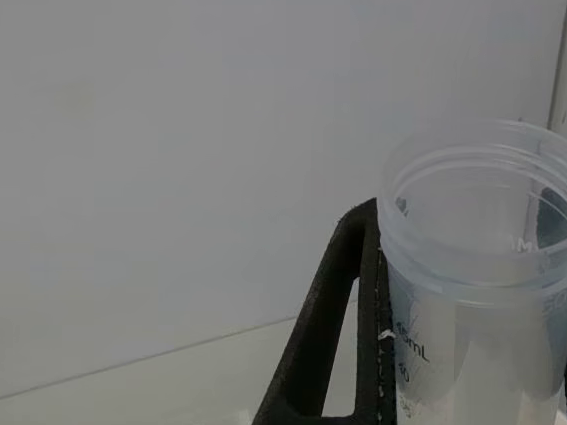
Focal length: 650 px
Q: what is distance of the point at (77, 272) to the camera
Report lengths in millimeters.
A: 366 mm
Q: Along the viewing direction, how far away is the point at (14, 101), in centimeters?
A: 29.4 cm
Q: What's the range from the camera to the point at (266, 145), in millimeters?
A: 330 mm
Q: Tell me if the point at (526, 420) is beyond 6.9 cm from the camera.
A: yes
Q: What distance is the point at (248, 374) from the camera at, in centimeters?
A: 40.5 cm
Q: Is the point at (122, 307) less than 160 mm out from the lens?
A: no
